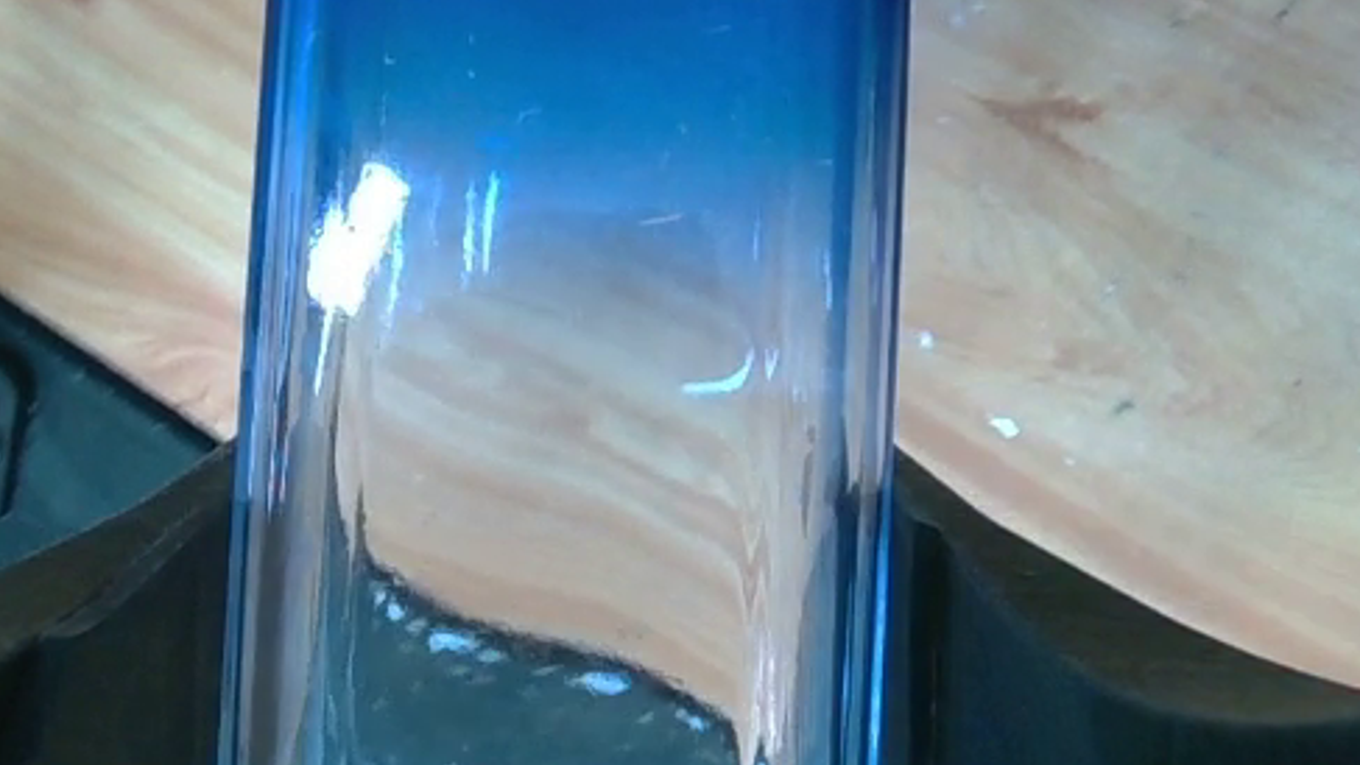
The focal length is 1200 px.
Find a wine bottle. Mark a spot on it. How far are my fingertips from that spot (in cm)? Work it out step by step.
Where the fingertips would meet: pixel (571, 444), depth: about 14.9 cm
Wine bottle: pixel (579, 182), depth: about 10.6 cm
Forward = object depth - fingertip depth = 10.6 - 14.9 = -4.3 cm
Right of the fingertips: about 0.2 cm
Down from the fingertips: about -2.9 cm
Distance = sqrt(forward^2 + right^2 + down^2) = sqrt((-4.3)^2 + 0.2^2 + (-2.9)^2) = 5.2 cm
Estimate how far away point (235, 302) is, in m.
0.351
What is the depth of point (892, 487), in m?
0.110
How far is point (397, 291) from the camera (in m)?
0.106
